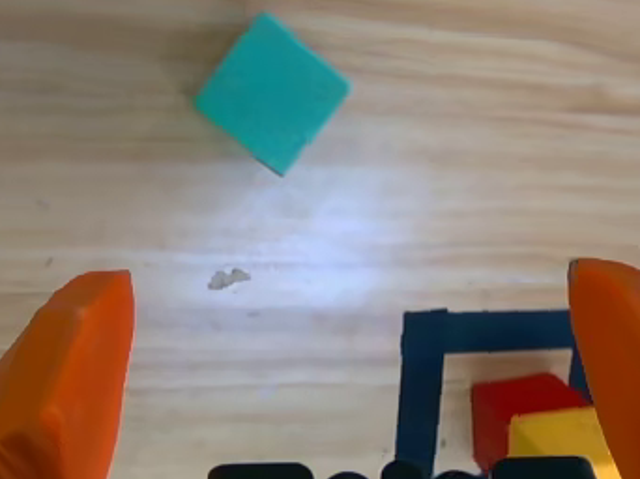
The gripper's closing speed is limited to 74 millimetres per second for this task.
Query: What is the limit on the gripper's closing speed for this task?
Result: The closing speed is limited to 74 millimetres per second.
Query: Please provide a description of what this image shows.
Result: The image shows a light wooden surface viewed between two orange gripper fingers, with a teal block lying in the open and red and yellow blocks within a dark outlined area.
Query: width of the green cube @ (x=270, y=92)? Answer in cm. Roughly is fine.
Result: Just about 4 cm.
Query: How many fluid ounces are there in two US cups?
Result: There are 16 US fluid ounces in two US cups.
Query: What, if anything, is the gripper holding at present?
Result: The gripper is not holding anything.
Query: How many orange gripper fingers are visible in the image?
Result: Two orange gripper fingers are visible.
